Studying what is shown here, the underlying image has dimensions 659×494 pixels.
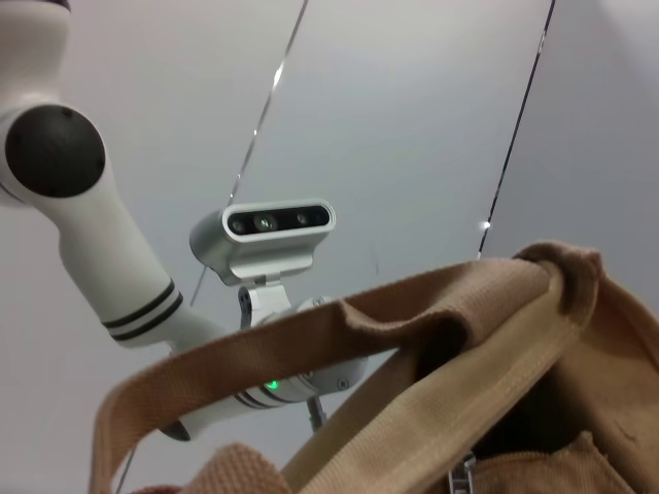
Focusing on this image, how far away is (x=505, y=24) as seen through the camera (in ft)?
3.23

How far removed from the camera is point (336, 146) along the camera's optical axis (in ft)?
2.88

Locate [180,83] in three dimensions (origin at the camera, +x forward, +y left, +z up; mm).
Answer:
(800, 199, 210)

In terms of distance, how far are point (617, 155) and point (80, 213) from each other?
65.2 cm

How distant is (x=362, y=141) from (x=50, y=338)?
0.48 m

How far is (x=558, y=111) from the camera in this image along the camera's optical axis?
92.1 cm

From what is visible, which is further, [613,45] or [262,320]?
[613,45]

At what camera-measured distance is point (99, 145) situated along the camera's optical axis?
398mm

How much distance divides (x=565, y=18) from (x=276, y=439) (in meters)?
0.77

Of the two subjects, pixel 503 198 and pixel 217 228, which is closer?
pixel 217 228

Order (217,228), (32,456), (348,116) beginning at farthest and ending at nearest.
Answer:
(348,116) → (32,456) → (217,228)

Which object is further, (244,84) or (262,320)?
(244,84)

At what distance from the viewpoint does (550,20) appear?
101.0 centimetres

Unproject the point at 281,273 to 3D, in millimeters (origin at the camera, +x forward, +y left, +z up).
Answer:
(386, 34, -15)

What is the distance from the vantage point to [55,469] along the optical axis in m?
0.73

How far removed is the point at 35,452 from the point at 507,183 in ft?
2.41

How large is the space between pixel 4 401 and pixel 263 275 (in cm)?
50.0

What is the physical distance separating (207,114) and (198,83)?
4.1cm

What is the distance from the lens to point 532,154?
0.94 meters

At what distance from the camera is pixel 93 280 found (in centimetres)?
41.5

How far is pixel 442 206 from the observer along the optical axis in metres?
0.94

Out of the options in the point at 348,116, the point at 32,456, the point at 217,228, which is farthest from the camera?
the point at 348,116

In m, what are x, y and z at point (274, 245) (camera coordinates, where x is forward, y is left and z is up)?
(0.370, 0.037, 0.002)
